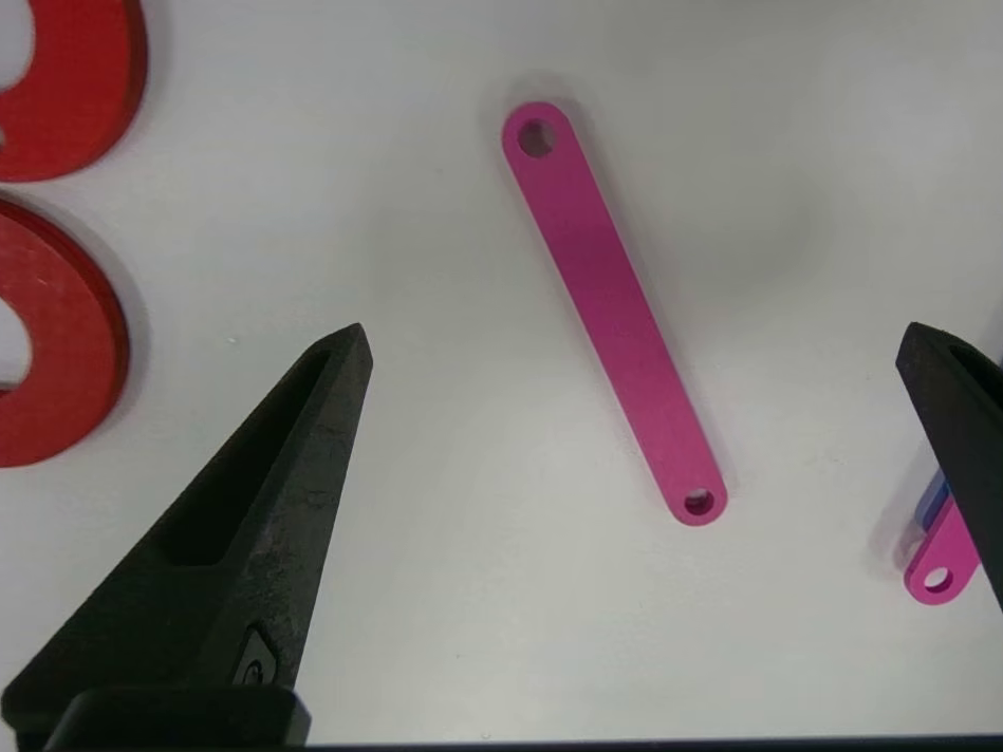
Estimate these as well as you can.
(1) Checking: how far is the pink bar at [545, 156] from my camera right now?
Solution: About 17.1 cm
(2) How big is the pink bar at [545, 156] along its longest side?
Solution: About 13.0 cm
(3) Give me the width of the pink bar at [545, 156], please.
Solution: About 1.7 cm
